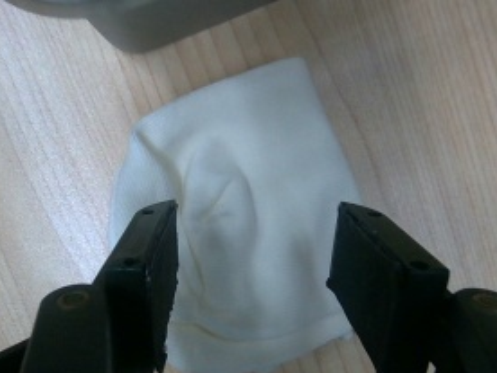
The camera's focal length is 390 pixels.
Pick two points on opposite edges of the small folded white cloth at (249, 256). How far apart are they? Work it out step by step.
Physical size: about 9.6 cm
Opposite edges: (182, 95), (293, 360)
Apparent size = sqrt((293 - 182)^2 + (360 - 95)^2) = 287 px
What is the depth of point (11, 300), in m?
0.14
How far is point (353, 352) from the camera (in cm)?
15.6
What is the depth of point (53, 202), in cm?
14.0
